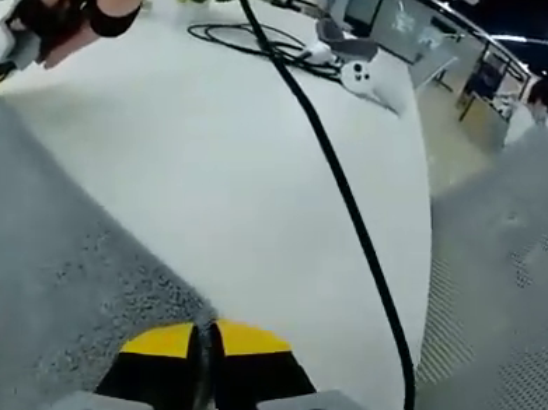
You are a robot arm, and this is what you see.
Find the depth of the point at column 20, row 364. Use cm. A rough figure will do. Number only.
7
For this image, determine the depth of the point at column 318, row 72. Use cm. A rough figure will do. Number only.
48
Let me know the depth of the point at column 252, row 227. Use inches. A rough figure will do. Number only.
7
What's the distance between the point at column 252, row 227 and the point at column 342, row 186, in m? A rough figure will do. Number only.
0.11
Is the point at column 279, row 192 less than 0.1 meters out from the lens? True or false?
False
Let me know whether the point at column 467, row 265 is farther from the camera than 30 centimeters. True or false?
False
